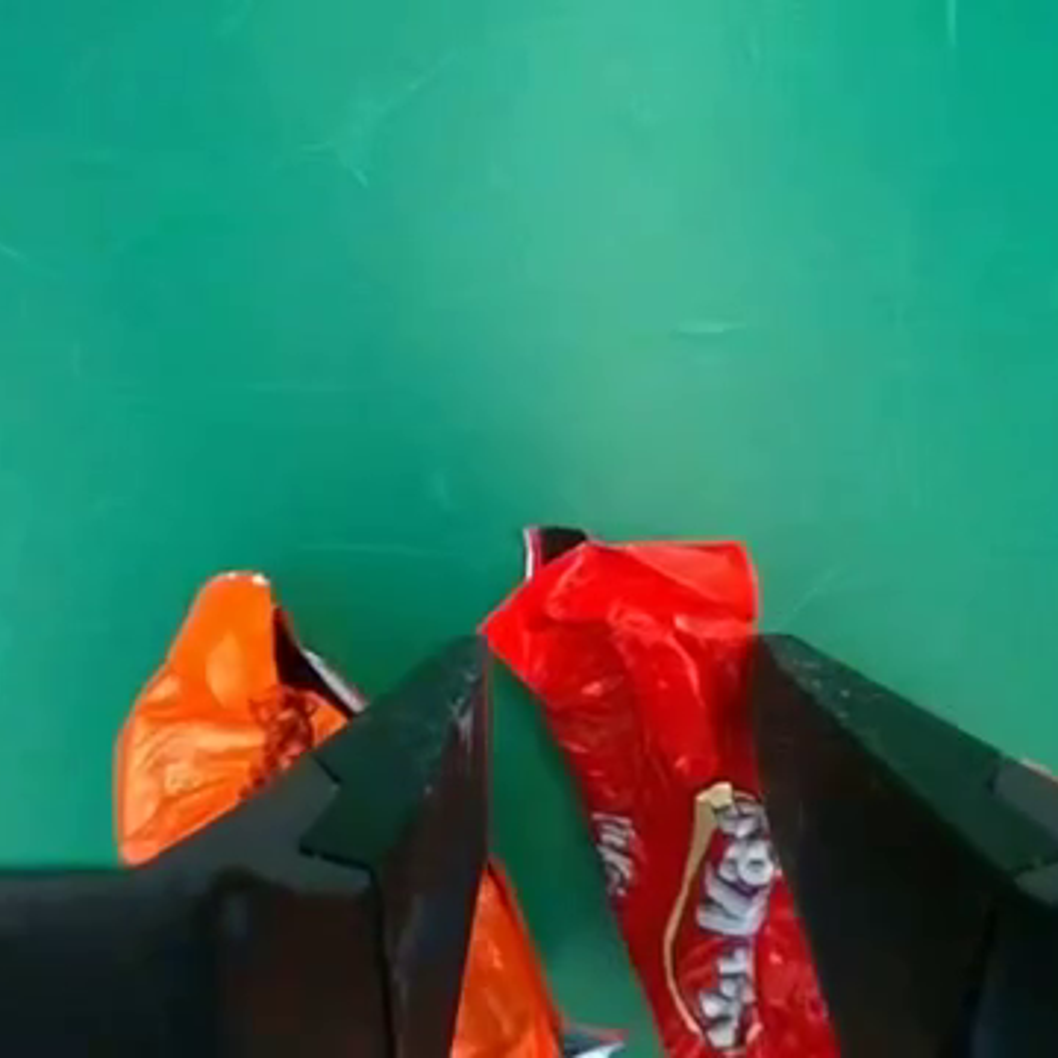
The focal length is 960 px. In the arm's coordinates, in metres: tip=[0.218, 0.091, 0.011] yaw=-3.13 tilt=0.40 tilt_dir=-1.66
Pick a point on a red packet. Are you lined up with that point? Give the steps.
Red packet: at (624, 633)
Going straight down, the gripper lands at: (623, 685)
Gap right in the image ≈ 0.000 m
Gap up in the image ≈ 0.006 m
Image right, in the arm's axes = (cos(yaw), sin(yaw)) = (cos(-3.13), sin(-3.13)) = (-1.000, -0.012)
Image up, in the arm's axes = (-sin(yaw), cos(yaw)) = (0.012, -1.000)
Move = gap right * image right + gap up * image up = 0.000 * (-1.000, -0.012) + 0.006 * (0.012, -1.000) = (0.000, -0.006) m
Goal = tip + move = (0.218, 0.091) + (0.000, -0.006) = (0.218, 0.085) m
Length of the move = sqrt(0.000^2 + (-0.006)^2) = 0.006 m
Lined up (within 0.02 m)? 0.006 < 0.02, so yes
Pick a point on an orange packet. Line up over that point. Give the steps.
Orange packet: at (201, 750)
Going straight down, the gripper lands at: (623, 685)
Gap right in the image ≈ -0.047 m
Gap up in the image ≈ -0.006 m
Image right, in the arm's axes = (cos(yaw), sin(yaw)) = (cos(-3.13), sin(-3.13)) = (-1.000, -0.012)
Image up, in the arm's axes = (-sin(yaw), cos(yaw)) = (0.012, -1.000)
Move = gap right * image right + gap up * image up = -0.047 * (-1.000, -0.012) + (-0.006) * (0.012, -1.000) = (0.047, 0.007) m
Goal = tip + move = (0.218, 0.091) + (0.047, 0.007) = (0.265, 0.098) m
Length of the move = sqrt(0.047^2 + 0.007^2) = 0.048 m
Lined up already (within 0.02 m)? 0.048 >= 0.02, so no
